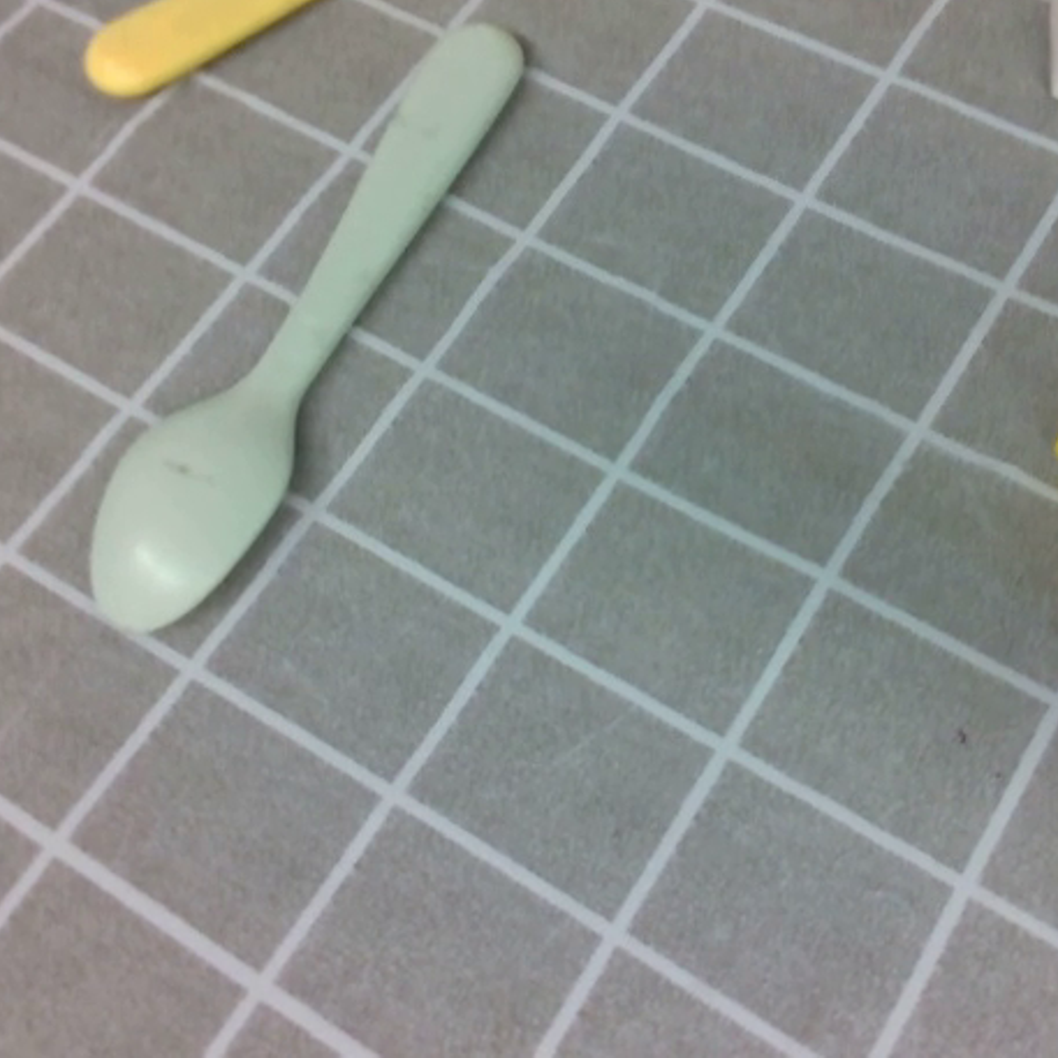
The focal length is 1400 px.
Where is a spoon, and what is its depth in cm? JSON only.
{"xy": [299, 341], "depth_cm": 29.7}
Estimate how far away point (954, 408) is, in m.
0.29
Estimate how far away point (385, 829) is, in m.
0.26
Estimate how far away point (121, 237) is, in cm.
31.7
